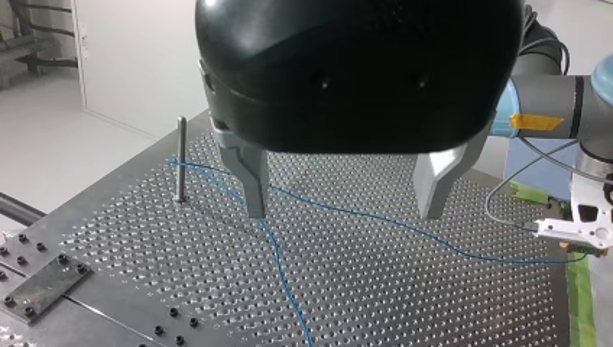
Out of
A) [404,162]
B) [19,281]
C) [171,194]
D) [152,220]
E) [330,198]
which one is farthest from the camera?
[404,162]

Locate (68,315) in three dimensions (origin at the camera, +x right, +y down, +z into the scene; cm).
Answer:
(-29.4, 15.6, 53.3)

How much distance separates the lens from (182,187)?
0.728 metres

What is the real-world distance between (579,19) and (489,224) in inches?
27.24

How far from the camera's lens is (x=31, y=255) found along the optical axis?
1.932ft

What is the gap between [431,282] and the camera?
71.2 centimetres

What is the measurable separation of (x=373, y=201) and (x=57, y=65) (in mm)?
2024

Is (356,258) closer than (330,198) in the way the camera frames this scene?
Yes

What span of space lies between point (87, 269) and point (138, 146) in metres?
1.425

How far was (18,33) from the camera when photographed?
2.086 m

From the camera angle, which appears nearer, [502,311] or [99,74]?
[502,311]

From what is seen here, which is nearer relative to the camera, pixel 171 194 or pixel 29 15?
pixel 171 194

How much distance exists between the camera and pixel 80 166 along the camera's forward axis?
1.730m

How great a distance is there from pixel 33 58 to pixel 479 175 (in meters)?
2.162

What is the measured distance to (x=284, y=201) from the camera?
0.792m

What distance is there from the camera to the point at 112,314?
1.795 ft

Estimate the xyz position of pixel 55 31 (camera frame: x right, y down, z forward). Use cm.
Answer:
(-122.8, -74.9, 211.2)

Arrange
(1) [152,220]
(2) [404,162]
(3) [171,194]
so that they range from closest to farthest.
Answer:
(1) [152,220] → (3) [171,194] → (2) [404,162]

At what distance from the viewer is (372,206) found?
33.07 inches

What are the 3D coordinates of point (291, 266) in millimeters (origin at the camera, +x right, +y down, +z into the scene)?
(-31, 122, 673)

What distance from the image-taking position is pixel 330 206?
811 millimetres

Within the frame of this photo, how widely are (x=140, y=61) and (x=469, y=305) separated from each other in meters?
1.594

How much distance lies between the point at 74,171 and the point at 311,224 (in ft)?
4.338
